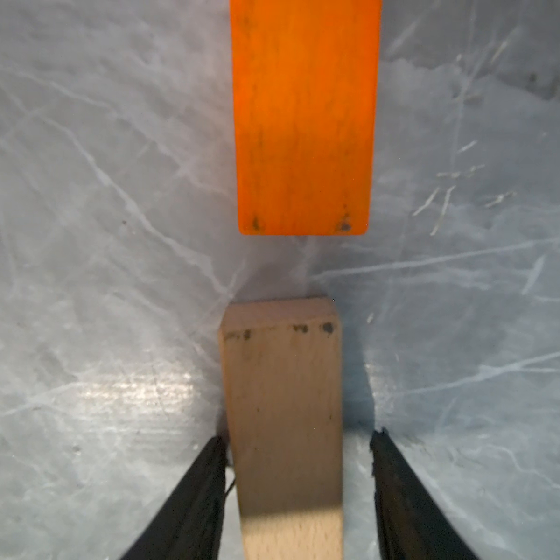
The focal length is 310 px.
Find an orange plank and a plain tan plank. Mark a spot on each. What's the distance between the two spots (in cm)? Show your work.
Orange plank: pixel (305, 45), depth ≈ 6.1 cm
Plain tan plank: pixel (280, 339), depth ≈ 7.3 cm
Offset across the image ≈ 5.6 cm
Depth offset = 7.3 − 6.1 = 1.2 cm
Total distance = √(offset across the image² + depth offset²) = √(5.6² + 1.2²) = 5.7 cm
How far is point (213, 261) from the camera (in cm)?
8.4
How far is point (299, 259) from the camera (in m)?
0.085
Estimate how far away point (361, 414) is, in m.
0.099
